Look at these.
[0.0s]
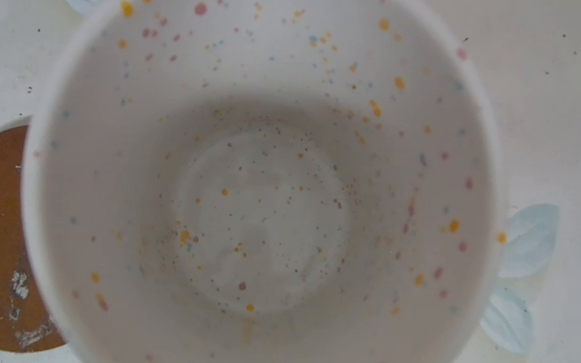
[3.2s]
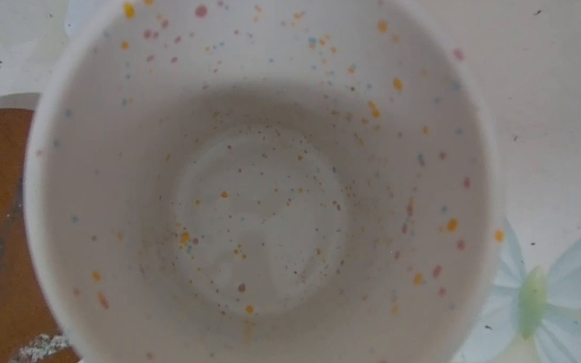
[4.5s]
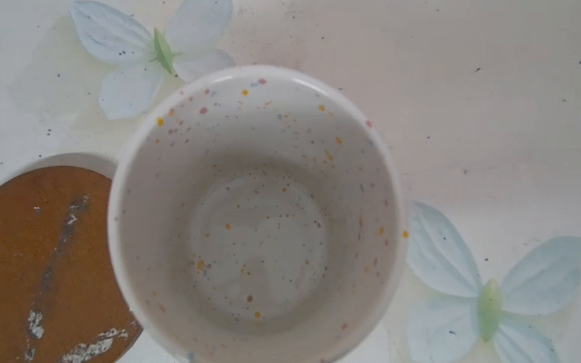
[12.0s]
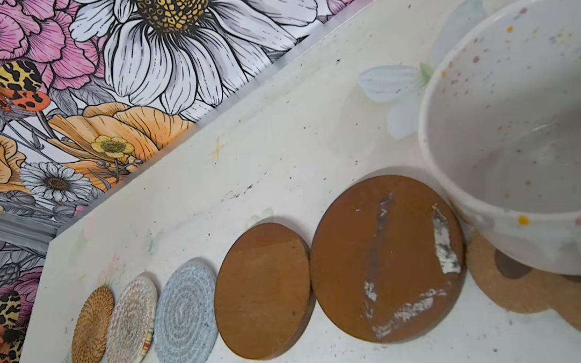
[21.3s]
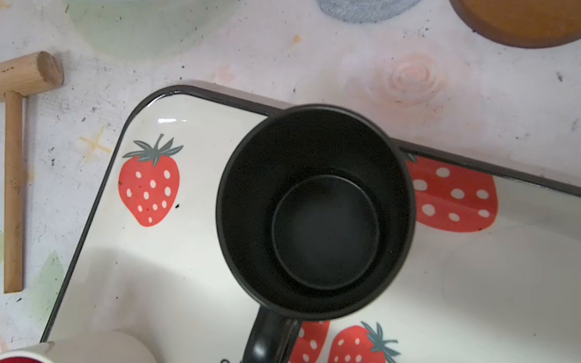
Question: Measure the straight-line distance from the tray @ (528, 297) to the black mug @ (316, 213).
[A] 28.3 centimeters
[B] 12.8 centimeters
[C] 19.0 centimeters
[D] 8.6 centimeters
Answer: B

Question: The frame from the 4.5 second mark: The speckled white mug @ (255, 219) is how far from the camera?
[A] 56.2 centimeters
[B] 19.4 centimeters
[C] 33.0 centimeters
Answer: B

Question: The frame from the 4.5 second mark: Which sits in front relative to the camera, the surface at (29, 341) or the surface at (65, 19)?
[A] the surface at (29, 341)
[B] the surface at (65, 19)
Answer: A

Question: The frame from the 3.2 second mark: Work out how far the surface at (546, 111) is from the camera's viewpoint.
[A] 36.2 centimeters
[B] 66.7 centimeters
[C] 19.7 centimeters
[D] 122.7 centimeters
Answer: C

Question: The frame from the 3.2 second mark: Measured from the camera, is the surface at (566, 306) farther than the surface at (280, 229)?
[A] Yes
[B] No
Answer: A

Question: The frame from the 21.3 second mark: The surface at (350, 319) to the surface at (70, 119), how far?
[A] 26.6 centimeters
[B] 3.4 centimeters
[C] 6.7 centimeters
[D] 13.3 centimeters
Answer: A

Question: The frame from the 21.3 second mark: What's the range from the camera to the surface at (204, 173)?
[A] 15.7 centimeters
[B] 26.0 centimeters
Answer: B

